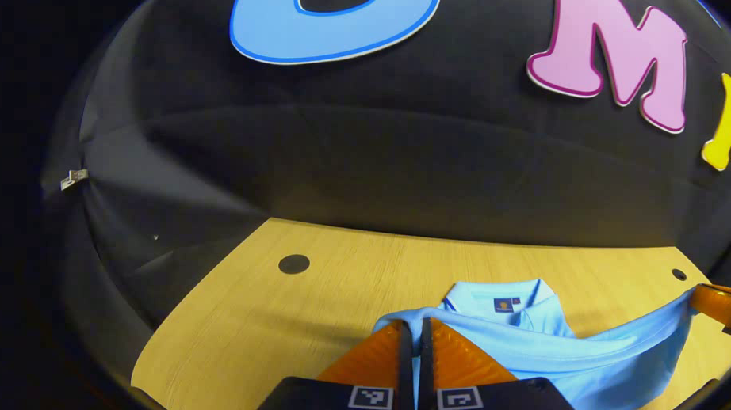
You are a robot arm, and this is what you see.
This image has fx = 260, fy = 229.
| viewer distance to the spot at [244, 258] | 42.2cm. |
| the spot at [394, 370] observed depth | 8.2cm. |
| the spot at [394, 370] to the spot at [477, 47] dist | 33.8cm. |
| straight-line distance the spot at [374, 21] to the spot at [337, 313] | 41.8cm. |
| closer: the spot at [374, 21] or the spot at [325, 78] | The spot at [374, 21]. |
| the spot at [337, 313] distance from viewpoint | 31.6cm. |
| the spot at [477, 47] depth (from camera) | 21.9cm. |
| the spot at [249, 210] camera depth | 51.4cm. |
